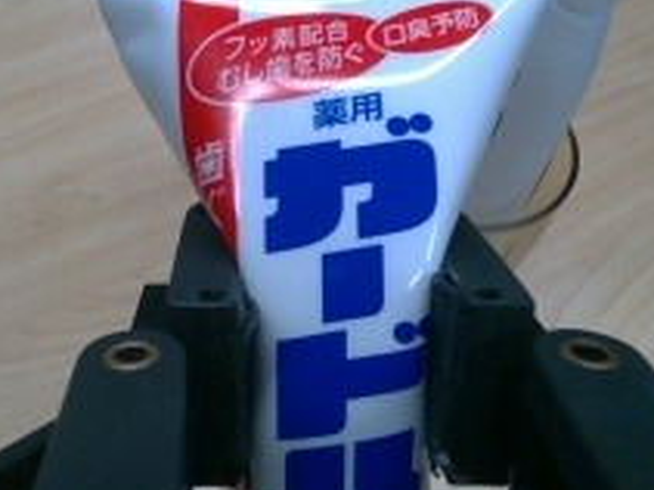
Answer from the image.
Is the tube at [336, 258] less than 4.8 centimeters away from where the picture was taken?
no
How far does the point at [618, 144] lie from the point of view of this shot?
37.0 centimeters
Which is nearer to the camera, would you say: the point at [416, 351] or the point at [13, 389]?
the point at [416, 351]
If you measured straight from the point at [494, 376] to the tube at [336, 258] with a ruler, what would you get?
2.3 centimeters
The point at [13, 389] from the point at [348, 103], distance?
22.7 centimeters
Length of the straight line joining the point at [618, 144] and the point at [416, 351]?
32.3 centimeters
